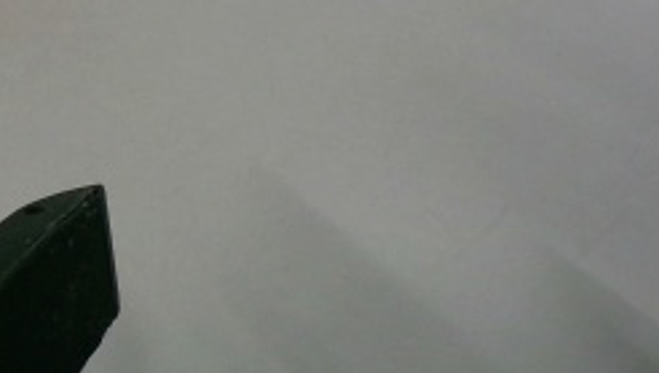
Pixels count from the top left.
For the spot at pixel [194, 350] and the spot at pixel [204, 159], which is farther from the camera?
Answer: spot at pixel [204, 159]
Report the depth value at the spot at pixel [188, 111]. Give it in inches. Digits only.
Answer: 6.1
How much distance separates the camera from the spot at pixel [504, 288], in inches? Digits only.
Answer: 4.8
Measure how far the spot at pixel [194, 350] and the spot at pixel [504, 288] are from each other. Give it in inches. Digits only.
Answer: 2.6
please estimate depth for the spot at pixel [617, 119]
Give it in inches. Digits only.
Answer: 5.4
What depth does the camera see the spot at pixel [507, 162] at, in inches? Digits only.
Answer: 5.3
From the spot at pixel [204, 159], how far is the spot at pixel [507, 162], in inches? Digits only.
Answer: 2.9
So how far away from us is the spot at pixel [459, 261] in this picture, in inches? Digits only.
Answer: 4.9
